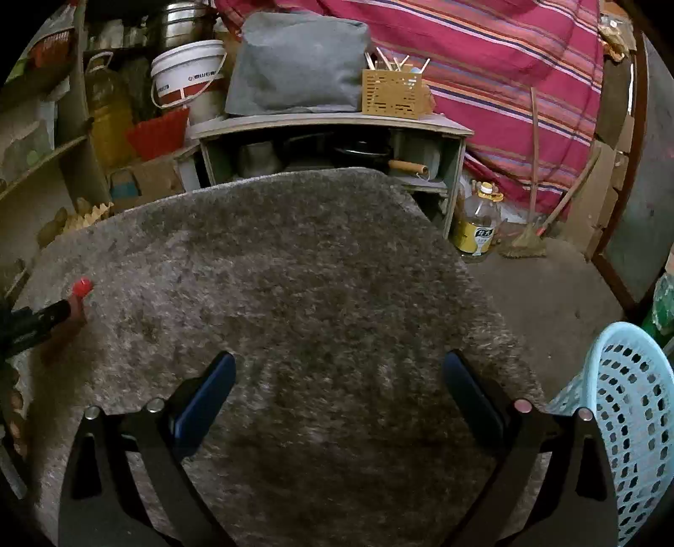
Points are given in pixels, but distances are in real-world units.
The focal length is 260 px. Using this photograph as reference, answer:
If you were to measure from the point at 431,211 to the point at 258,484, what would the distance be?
869 mm

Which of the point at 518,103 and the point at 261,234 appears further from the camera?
the point at 518,103

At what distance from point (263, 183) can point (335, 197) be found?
0.393 feet

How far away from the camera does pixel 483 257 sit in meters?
0.998

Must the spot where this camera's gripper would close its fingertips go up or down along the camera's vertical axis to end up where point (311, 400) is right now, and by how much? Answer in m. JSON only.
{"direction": "down", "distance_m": 0.036}

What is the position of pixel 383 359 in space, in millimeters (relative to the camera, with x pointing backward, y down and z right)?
(-156, 52, 29)

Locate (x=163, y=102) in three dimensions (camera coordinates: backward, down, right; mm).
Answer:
(-617, -632, -635)

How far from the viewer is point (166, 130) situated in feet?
1.799

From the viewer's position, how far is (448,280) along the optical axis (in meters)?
0.202

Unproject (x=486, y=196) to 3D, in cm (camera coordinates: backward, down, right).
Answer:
(-83.7, -30.3, 56.4)

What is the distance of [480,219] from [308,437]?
1.015 m

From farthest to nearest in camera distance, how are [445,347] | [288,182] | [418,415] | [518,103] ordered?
[518,103], [288,182], [445,347], [418,415]

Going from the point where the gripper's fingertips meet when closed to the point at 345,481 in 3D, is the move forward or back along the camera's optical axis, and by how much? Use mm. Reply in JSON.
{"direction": "back", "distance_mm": 28}

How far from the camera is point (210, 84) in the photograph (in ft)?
2.114

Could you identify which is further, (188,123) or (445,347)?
(188,123)

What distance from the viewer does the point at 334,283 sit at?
0.205 meters

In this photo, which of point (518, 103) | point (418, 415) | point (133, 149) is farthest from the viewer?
point (518, 103)

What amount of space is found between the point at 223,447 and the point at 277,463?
0.033 meters

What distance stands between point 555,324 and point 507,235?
0.517 meters

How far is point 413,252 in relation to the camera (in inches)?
8.96

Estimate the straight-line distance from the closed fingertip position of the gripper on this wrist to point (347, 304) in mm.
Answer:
62

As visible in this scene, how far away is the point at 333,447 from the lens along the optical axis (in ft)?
0.382

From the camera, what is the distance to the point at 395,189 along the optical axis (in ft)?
1.077

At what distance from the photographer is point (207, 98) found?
67.6 cm

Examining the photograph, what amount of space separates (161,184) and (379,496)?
2.551 feet

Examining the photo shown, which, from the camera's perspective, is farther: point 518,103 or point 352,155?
point 518,103

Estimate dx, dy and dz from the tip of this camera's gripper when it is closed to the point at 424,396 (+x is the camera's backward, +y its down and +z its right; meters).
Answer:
(-0.006, 0.034, 0.050)
